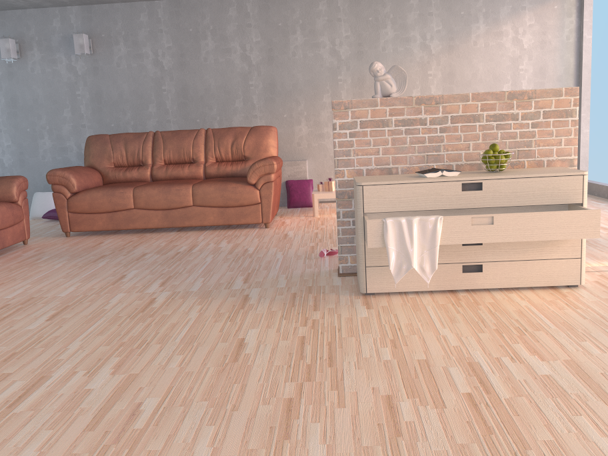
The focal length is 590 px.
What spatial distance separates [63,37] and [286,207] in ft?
10.9

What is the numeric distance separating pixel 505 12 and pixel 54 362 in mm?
6241

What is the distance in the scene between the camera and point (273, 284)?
352cm

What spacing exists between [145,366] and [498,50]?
593 cm

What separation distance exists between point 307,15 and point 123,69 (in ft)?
7.51

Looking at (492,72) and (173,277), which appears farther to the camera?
(492,72)

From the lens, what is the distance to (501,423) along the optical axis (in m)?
1.78

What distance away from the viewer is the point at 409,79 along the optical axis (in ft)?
22.8

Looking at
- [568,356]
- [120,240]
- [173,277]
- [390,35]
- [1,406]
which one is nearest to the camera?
[1,406]

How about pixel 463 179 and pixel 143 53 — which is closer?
pixel 463 179

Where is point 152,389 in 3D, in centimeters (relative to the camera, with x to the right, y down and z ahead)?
(-55, 59, 214)

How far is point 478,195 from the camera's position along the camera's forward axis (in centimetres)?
305

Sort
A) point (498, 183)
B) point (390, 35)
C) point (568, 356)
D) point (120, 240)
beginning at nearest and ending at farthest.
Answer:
point (568, 356), point (498, 183), point (120, 240), point (390, 35)

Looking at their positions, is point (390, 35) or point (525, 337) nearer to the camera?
point (525, 337)

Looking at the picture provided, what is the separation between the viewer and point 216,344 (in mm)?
2568

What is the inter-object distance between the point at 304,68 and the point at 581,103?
10.6 ft

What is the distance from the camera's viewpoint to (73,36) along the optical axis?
7026mm

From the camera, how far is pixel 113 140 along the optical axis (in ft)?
20.5

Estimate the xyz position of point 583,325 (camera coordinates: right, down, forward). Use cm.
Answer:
(121, 42, 256)

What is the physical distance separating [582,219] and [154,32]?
5648 millimetres

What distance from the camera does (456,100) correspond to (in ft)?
11.2

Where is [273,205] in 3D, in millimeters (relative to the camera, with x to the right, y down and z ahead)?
(-289, -212, 5618)

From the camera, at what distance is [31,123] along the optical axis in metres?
7.22
